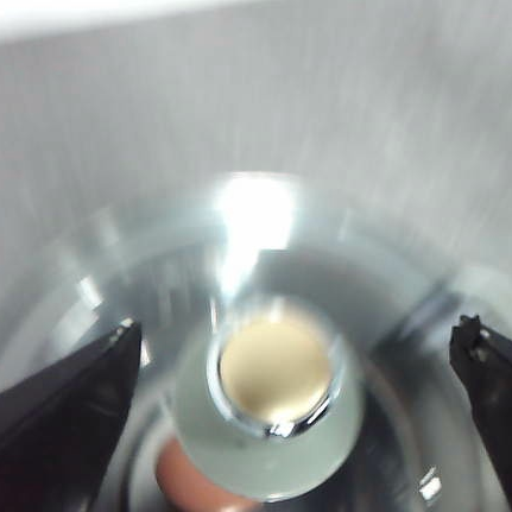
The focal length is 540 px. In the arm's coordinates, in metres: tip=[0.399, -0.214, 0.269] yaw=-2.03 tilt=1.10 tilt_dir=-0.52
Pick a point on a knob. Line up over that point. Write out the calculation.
Knob: pixel (277, 370)
Where the gripper would land: (277, 428)
Error right in the image ~ -0.001 m
Error up in the image ~ 0.017 m
Image right, in the arm's axes = (cos(yaw), sin(yaw)) = (cos(-2.03), sin(-2.03)) = (-0.443, -0.896)
Image up, in the arm's axes = (-sin(yaw), cos(yaw)) = (0.896, -0.443)
Move = error right * image right + error up * image up = -0.001 * (-0.443, -0.896) + 0.017 * (0.896, -0.443) = (0.016, -0.007) m
Goal = tip + move = (0.399, -0.214) + (0.016, -0.007) = (0.415, -0.221) m
Distance to move = sqrt(0.016**2 + (-0.007)**2) = 0.017 m
Lined up before the move (within 0.02 m)? 0.017 < 0.02, so yes
